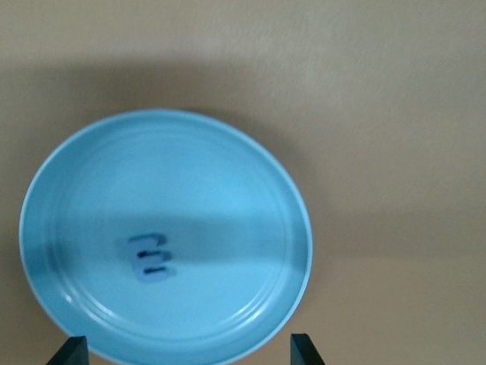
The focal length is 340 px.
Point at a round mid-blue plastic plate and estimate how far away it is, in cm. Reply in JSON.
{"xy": [178, 175], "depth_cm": 23.1}
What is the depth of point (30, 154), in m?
0.23
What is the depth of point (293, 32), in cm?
20.4
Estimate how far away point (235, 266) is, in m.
0.25
